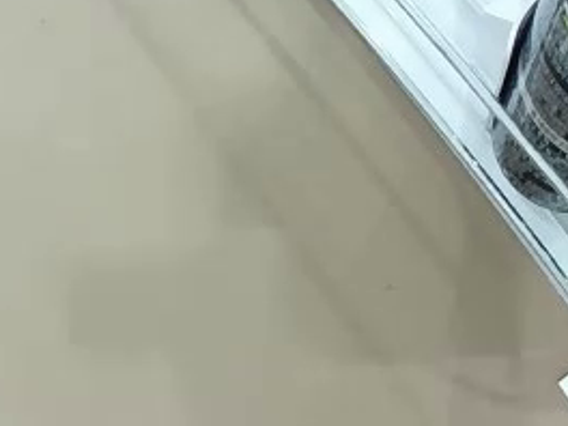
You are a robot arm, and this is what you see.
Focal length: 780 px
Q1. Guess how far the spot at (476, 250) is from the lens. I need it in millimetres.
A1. approx. 261 mm

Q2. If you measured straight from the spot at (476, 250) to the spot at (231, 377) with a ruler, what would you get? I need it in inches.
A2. approx. 3.7 in

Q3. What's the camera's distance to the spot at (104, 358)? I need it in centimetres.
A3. approx. 26.5 cm

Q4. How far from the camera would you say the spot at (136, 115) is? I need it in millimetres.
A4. approx. 283 mm

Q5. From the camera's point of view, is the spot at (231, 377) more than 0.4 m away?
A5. no

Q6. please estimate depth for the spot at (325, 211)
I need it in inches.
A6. approx. 10.6 in

